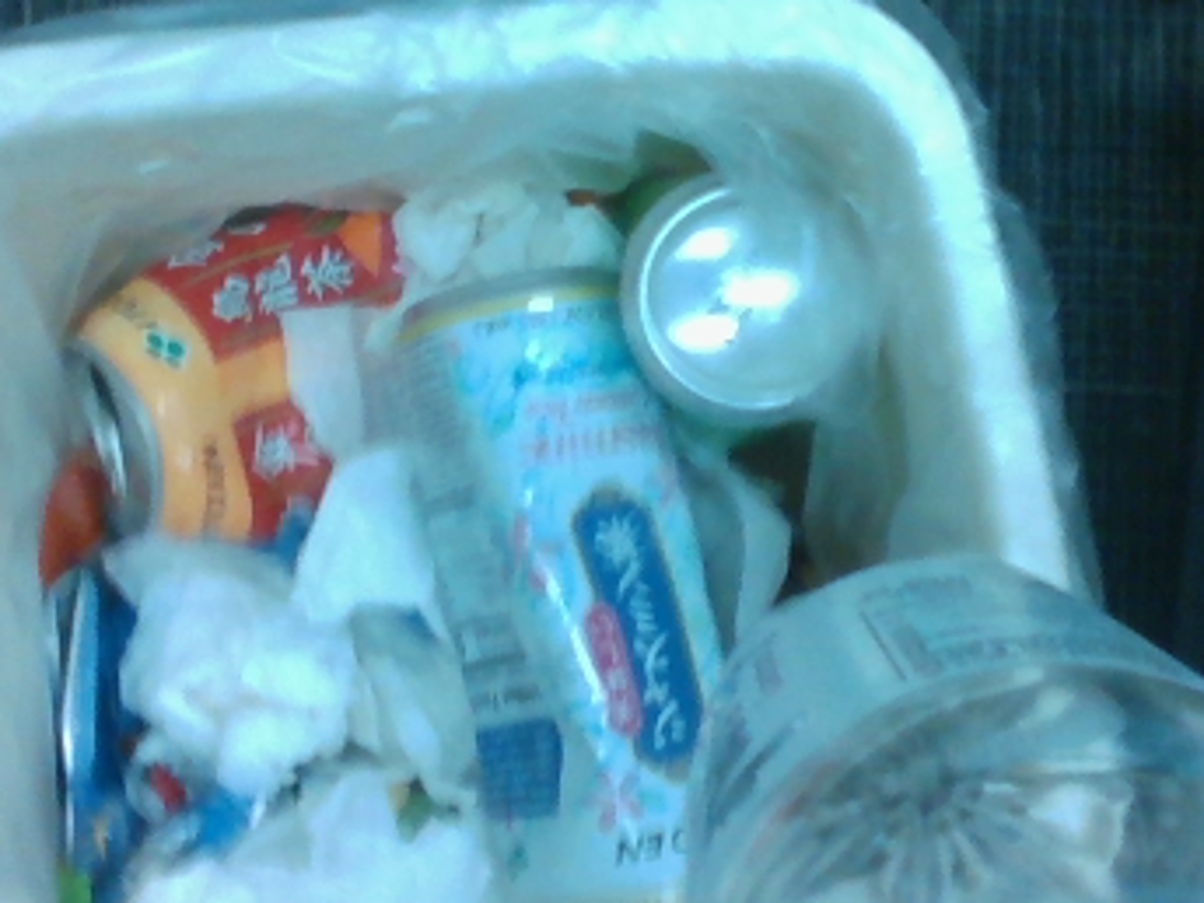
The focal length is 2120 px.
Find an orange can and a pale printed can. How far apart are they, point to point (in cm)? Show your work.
Orange can: pixel (197, 425), depth ≈ 50.7 cm
Pale printed can: pixel (561, 530), depth ≈ 48.1 cm
Difference in the image plane ≈ 9.0 cm
Depth difference = 50.7 − 48.1 = 2.6 cm
Straight-line distance = √(difference in the image plane² + depth difference²) = √(9.0² + 2.6²) = 9.4 cm
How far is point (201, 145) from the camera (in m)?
0.449
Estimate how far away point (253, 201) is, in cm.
48.8
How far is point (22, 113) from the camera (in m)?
0.427
